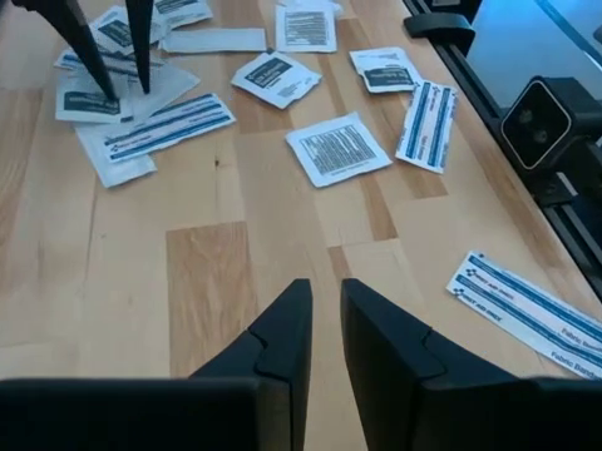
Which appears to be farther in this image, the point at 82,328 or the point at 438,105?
the point at 438,105

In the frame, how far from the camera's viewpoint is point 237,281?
0.720 feet

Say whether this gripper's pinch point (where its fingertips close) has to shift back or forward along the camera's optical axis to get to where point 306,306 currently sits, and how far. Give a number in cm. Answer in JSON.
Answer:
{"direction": "back", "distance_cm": 2.2}

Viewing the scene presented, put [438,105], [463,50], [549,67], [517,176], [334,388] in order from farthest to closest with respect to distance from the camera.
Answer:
[549,67] > [463,50] > [438,105] > [517,176] > [334,388]

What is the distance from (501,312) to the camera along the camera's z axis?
0.714ft

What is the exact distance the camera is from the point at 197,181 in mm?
257

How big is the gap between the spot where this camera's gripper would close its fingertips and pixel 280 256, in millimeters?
122

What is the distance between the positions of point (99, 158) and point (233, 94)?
107 mm

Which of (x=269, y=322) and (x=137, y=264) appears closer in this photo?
(x=269, y=322)

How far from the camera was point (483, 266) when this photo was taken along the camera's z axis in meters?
0.233

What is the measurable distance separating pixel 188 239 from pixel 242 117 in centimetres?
10.8

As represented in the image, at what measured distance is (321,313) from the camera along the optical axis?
0.696 ft

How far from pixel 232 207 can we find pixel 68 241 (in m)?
0.095

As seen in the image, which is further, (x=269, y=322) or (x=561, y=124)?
(x=561, y=124)

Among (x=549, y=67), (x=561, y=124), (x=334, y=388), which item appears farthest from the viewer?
(x=549, y=67)

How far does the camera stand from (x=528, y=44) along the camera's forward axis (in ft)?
6.303

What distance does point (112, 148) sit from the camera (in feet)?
0.878

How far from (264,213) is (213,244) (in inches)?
1.41

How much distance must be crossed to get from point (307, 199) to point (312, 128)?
0.207 feet

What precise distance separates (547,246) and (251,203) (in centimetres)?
18.0

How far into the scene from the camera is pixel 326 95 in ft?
1.020

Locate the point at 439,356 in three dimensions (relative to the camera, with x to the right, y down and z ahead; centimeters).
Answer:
(2.2, 2.1, 6.5)

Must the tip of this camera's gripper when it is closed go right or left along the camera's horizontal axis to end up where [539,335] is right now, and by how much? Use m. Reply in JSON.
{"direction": "right", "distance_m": 0.116}

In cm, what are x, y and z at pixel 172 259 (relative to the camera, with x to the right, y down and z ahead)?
(-7.2, 1.9, 22.4)

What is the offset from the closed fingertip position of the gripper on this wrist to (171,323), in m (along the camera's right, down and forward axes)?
(-0.073, 0.030, 0.094)

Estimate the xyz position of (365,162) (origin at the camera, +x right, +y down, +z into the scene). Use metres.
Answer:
(0.043, -0.042, 0.272)

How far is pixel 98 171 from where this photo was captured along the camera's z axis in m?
0.257
